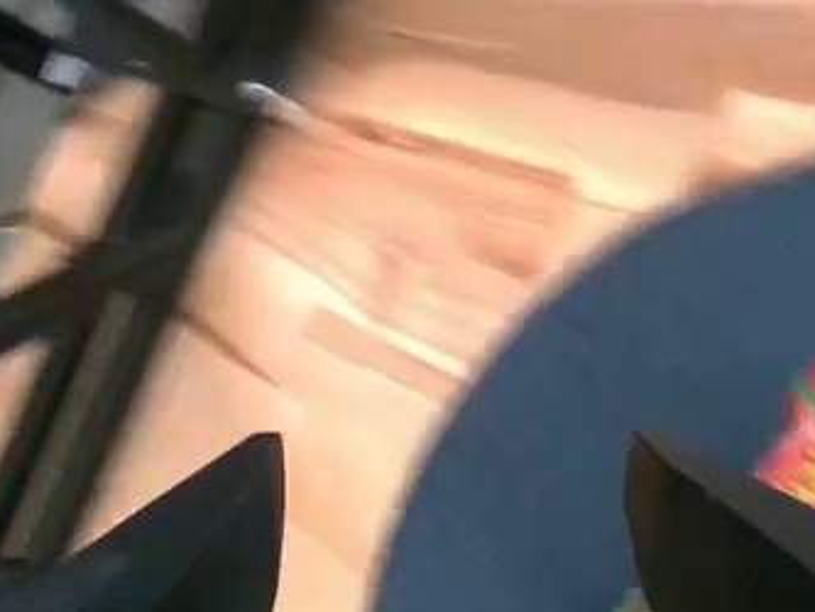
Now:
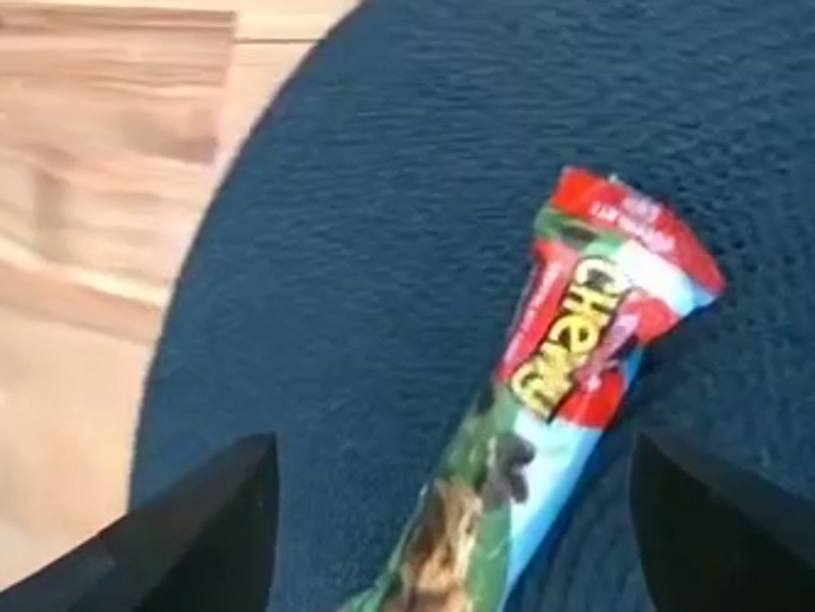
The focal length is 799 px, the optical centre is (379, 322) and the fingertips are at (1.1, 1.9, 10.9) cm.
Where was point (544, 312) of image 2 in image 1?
[793, 454]
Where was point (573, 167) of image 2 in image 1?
out of view
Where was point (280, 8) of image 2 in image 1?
[611, 183]
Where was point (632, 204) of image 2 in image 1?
out of view
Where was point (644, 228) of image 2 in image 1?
out of view
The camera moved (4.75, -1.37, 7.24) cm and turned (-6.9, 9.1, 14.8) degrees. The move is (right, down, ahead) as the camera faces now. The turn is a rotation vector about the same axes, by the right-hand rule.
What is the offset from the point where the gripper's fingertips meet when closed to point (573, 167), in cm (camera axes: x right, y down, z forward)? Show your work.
Match in image 1: out of view, so can't triangulate
Estimated depth ≈ 16.8 cm
Right of the camera = (x − centre x) × depth ÷ focal length = (573 − 379) × 16.8 ÷ 799 = 4.1 cm
Down from the camera = (y − centre y) × depth ÷ focal length = (167 − 322) × 16.8 ÷ 799 = -3.3 cm
Offset = (right, down, depth) − fingertips = (4.1, -3.3, 16.8) − (1.1, 1.9, 10.9) = (3.0, -5.2, 5.9) cm
Between the fingers? no
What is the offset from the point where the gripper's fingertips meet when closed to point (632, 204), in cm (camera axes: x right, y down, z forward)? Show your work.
Match in image 1: out of view, so can't triangulate
Estimated depth ≈ 16.0 cm
Right of the camera = (x − centre x) × depth ÷ focal length = (632 − 379) × 16.0 ÷ 799 = 5.1 cm
Down from the camera = (y − centre y) × depth ÷ focal length = (204 − 322) × 16.0 ÷ 799 = -2.4 cm
Offset = (right, down, depth) − fingertips = (5.1, -2.4, 16.0) − (1.1, 1.9, 10.9) = (4.0, -4.3, 5.1) cm
Between the fingers? no
